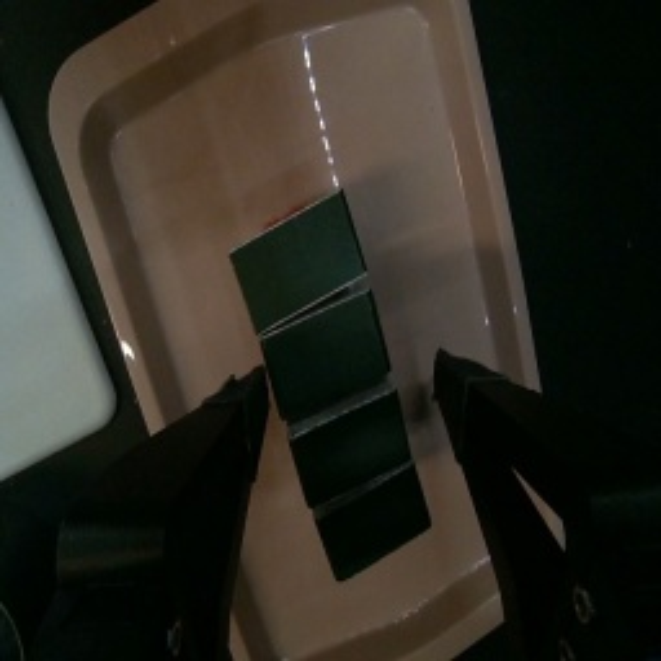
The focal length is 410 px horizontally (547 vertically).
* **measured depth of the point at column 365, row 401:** 123 mm
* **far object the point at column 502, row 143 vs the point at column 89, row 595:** the point at column 502, row 143
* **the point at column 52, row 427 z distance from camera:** 153 mm
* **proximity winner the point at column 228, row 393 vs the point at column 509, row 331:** the point at column 228, row 393
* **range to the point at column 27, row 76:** 138 mm
